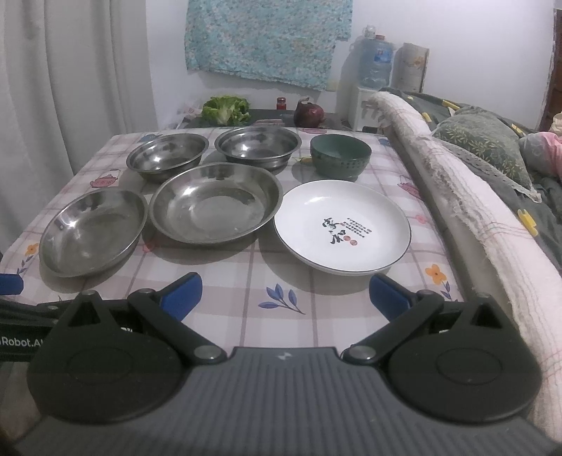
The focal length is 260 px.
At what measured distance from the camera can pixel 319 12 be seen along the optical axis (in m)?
1.61

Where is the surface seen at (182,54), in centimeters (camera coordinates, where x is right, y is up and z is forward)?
(-87.9, 135.7, 183.2)

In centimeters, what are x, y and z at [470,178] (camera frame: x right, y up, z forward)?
(35.7, 6.6, 41.3)

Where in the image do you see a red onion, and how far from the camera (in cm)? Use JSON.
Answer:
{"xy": [309, 112], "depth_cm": 76.2}

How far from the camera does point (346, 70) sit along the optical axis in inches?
75.04

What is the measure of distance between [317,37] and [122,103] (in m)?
1.57

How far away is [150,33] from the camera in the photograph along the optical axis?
1307 mm

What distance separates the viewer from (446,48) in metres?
1.56

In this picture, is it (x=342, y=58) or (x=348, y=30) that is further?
(x=342, y=58)

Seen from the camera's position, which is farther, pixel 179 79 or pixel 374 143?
pixel 179 79

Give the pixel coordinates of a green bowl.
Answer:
[341,154]

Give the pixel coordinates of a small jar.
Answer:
[281,104]

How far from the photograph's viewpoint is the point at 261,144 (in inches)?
21.36

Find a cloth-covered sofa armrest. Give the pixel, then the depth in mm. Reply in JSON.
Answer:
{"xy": [474, 210], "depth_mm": 340}

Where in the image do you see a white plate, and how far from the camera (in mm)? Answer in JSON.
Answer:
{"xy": [342, 226], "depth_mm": 361}

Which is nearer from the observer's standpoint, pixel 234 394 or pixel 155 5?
pixel 234 394

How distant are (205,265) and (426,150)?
49.3cm

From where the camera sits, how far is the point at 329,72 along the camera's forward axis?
1.93 meters

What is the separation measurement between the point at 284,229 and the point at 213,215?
118 mm

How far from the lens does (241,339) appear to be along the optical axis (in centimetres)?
23.8

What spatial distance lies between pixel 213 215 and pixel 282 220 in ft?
0.37

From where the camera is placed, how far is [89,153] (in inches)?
50.45
